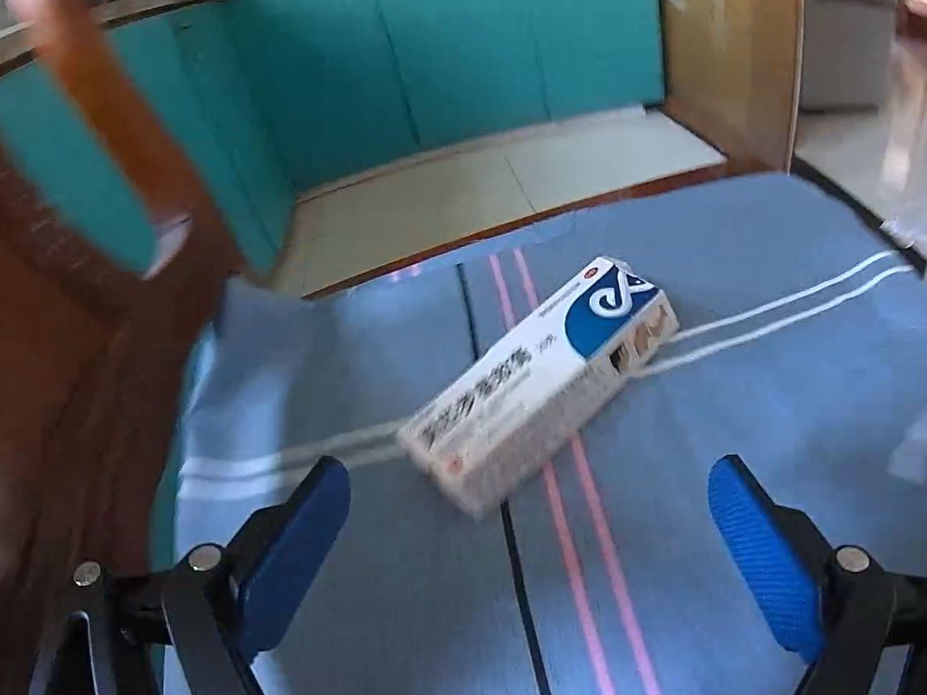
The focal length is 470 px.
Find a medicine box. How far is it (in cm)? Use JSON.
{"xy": [540, 375], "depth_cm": 21.2}
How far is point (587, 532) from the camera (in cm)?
18.2
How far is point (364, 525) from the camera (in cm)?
19.9
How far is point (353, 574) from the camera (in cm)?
18.2
